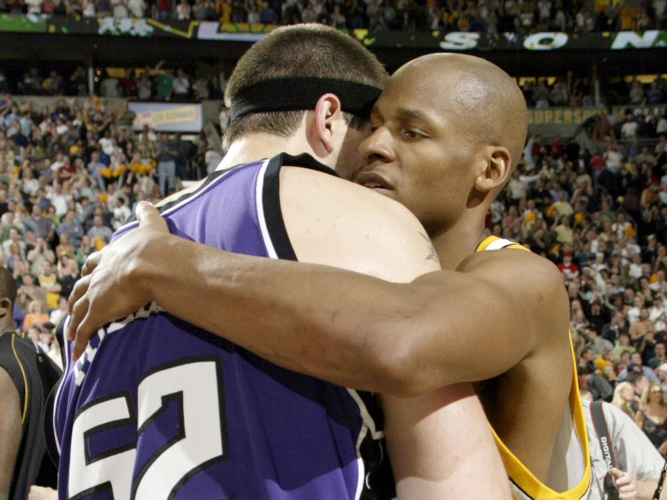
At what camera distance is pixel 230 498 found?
143 centimetres

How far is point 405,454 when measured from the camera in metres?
1.48

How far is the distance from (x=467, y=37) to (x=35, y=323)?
1699 cm

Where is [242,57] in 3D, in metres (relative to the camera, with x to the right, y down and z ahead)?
(-0.23, -0.48, 2.10)

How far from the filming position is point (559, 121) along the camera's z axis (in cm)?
2350

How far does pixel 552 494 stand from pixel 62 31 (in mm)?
22305

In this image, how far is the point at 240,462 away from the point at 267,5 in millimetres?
23910

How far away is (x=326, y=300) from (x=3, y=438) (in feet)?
9.66

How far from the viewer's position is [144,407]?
1.51m

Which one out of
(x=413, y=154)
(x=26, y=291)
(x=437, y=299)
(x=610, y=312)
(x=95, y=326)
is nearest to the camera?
(x=437, y=299)

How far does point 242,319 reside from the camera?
144cm

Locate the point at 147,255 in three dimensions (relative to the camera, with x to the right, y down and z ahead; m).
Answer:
(-0.35, 0.01, 1.57)

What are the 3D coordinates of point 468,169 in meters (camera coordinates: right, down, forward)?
(0.36, -0.21, 2.24)

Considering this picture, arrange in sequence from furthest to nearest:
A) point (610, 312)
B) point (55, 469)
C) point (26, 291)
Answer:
point (610, 312)
point (26, 291)
point (55, 469)

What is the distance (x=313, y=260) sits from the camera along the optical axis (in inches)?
59.1

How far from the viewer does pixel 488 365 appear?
1.44 meters

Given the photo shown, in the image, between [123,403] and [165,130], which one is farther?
[165,130]

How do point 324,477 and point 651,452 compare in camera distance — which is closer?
point 324,477

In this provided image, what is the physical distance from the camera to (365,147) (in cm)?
211

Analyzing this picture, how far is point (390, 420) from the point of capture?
150 cm

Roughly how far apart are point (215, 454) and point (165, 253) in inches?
14.9

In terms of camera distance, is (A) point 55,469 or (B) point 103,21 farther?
(B) point 103,21

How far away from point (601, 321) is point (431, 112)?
1235 cm
